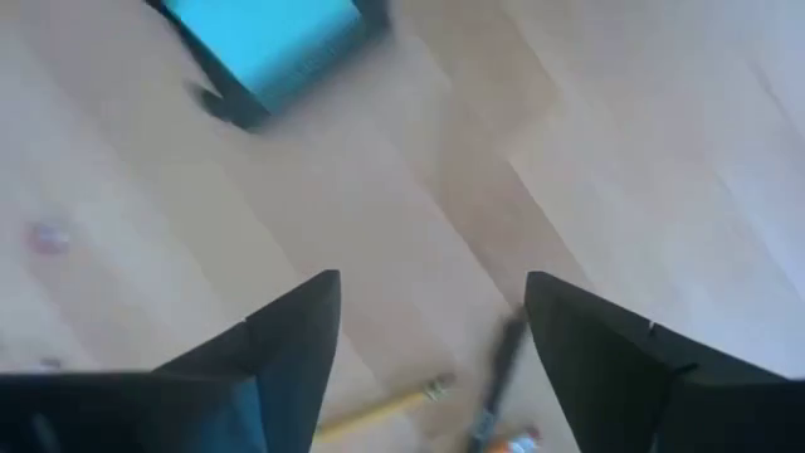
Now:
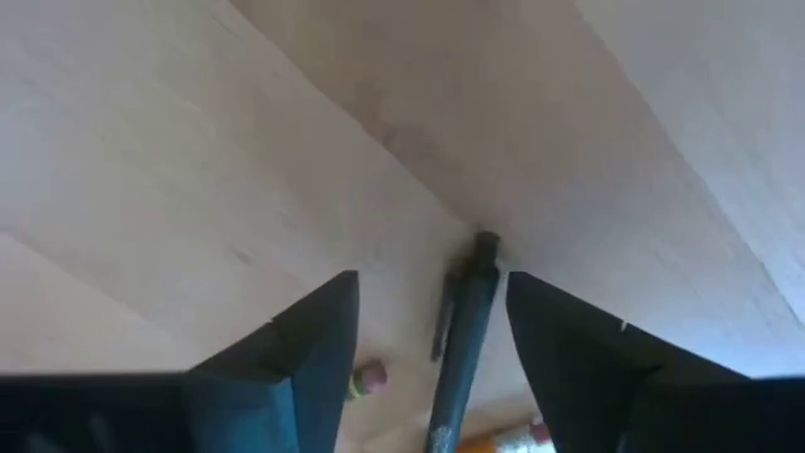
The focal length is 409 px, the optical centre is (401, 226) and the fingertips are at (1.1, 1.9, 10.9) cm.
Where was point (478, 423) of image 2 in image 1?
[501, 428]
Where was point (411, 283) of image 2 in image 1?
[480, 328]
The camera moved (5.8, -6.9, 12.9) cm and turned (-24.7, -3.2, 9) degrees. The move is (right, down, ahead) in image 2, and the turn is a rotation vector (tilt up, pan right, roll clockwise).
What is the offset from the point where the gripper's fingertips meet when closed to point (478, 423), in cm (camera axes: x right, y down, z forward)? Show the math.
Match in image 1: (501, 428)
Lens distortion: small
With the camera's turn undone = (501, 428) rotated by (24.7, 3.2, -9) degrees = (530, 222)
Parallax in y = 222 − 423 = -201 px
Pixels from centre = 222 − 226 = -4 px
Depth = (focal length × move down − pixels from centre × move ahead) / parallax = (409 × (-6.9) − (-4) × 12.9) / (-201) = (-2822.1 − (-51.6)) / (-201) = -2770.5 / (-201) = 13.8 cm
Right of the camera = (x − centre x) × depth / focal length = (478 − 401) × 13.8 / 409 = 2.6 cm
Down from the camera = (y − centre y) × depth / focal length = (423 − 226) × 13.8 / 409 = 6.6 cm
Offset = (right, down, depth) − fingertips = (2.6, 6.6, 13.8) − (1.1, 1.9, 10.9) = (1.5, 4.7, 2.9) cm
Between the fingers? no
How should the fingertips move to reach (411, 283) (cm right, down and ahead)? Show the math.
Match in image 1: (480, 328)
Lens distortion: small
With the camera's turn undone = (480, 328) rotated by (24.7, 3.2, -9) degrees = (505, 134)
Parallax in y = 134 − 283 = -149 px
Pixels from centre = 134 − 226 = -92 px
Depth = (focal length × move down − pixels from centre × move ahead) / parallax = (409 × (-6.9) − (-92) × 12.9) / (-149) = (-2822.1 − (-1186.8)) / (-149) = -1635.3 / (-149) = 11.0 cm
Right of the camera = (x − centre x) × depth / focal length = (411 − 401) × 11.0 / 409 = 0.3 cm
Down from the camera = (y − centre y) × depth / focal length = (283 − 226) × 11.0 / 409 = 1.5 cm
Offset = (right, down, depth) − fingertips = (0.3, 1.5, 11.0) − (1.1, 1.9, 10.9) = (-0.8, -0.4, 0.1) cm
Between the fingers? yes
